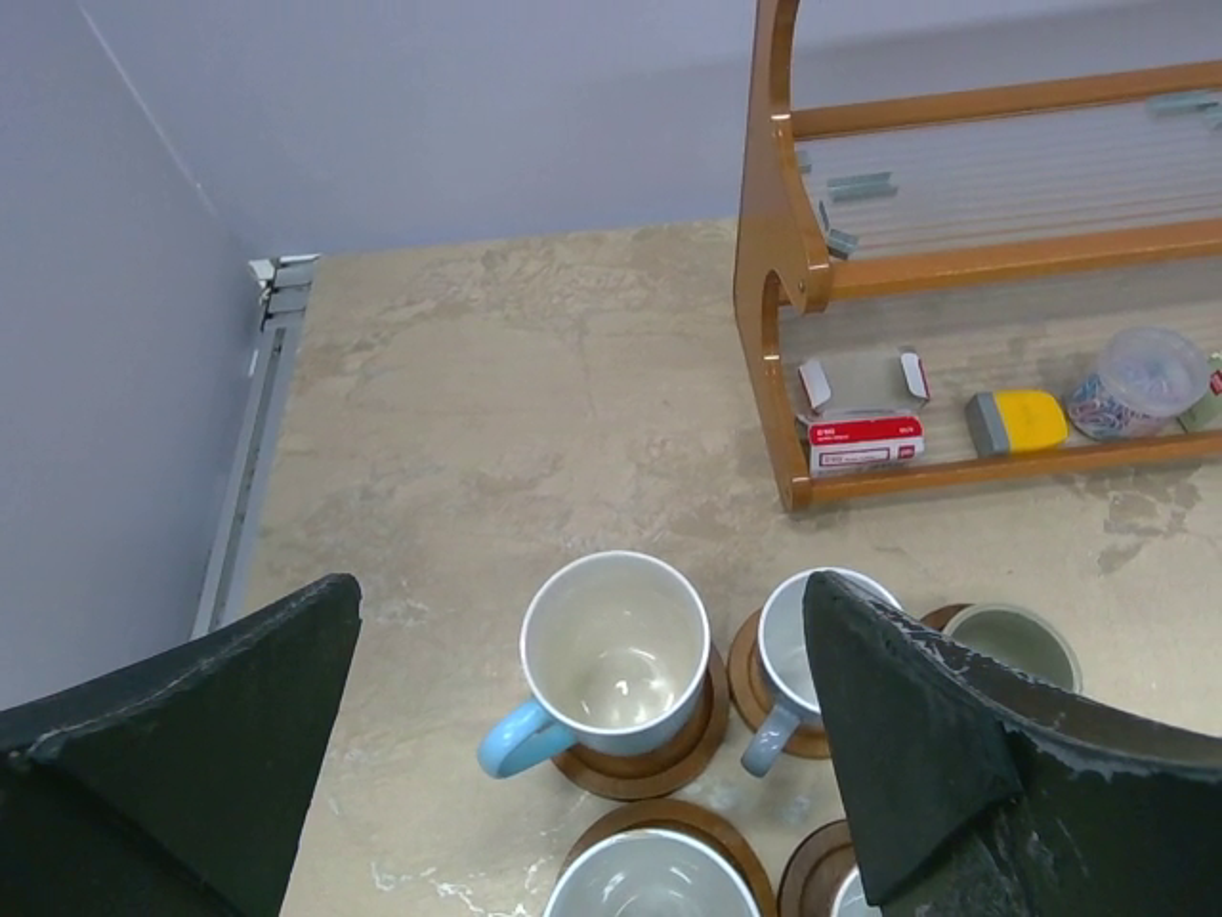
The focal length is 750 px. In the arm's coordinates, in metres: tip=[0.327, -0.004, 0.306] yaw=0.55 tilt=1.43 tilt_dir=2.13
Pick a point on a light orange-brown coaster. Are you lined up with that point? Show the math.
Light orange-brown coaster: at (652, 774)
Going straight down, the gripper lands at: (643, 820)
Error right in the picture ≈ 0.006 m
Error up in the picture ≈ 0.022 m
Picture right, in the arm's axes = (cos(yaw), sin(yaw)) = (cos(0.55), sin(0.55)) = (0.853, 0.523)
Picture up, in the arm's axes = (-sin(yaw), cos(yaw)) = (-0.523, 0.853)
Move = error right * picture right + error up * picture up = 0.006 * (0.853, 0.523) + 0.022 * (-0.523, 0.853) = (-0.006, 0.022) m
Target = tip + move = (0.327, -0.004) + (-0.006, 0.022) = (0.321, 0.018) m
Distance to move = sqrt((-0.006)^2 + 0.022^2) = 0.023 m
Lined up (within 0.02 m)? 0.023 >= 0.02, so no
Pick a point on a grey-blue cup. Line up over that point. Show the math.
Grey-blue cup: at (783, 635)
Going straight down, the gripper lands at: (643, 820)
Error right in the picture ≈ 0.070 m
Error up in the picture ≈ 0.067 m
Picture right, in the arm's axes = (cos(yaw), sin(yaw)) = (cos(0.55), sin(0.55)) = (0.853, 0.523)
Picture up, in the arm's axes = (-sin(yaw), cos(yaw)) = (-0.523, 0.853)
Move = error right * picture right + error up * picture up = 0.070 * (0.853, 0.523) + 0.067 * (-0.523, 0.853) = (0.025, 0.094) m
Target = tip + move = (0.327, -0.004) + (0.025, 0.094) = (0.352, 0.090) m
Distance to move = sqrt(0.025^2 + 0.094^2) = 0.097 m
Lined up already (within 0.02 m)? 0.097 >= 0.02, so no
